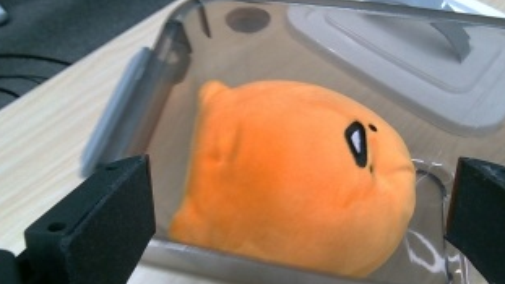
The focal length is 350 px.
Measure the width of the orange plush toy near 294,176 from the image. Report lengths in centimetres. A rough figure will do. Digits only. 13
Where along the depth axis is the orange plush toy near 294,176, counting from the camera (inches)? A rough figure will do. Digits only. 7
